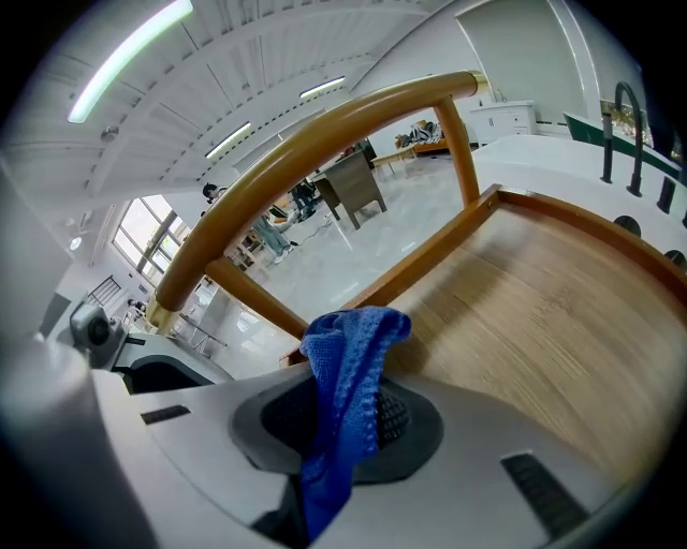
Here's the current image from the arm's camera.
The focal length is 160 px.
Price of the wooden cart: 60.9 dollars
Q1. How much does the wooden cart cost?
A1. 60.9 dollars

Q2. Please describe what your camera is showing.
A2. A gripper holds a blue cloth beside a wooden cart with a rounded handle, in a bright white room with tables and people in the background.

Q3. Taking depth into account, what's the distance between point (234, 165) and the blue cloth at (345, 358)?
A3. 594 centimeters

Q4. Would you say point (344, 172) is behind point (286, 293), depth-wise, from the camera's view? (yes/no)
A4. No

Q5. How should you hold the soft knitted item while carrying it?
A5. Pinch it firmly between the fingers.

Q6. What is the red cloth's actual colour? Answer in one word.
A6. Blue

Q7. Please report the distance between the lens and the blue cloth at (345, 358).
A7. 8 centimeters

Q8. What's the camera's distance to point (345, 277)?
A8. 146 centimeters

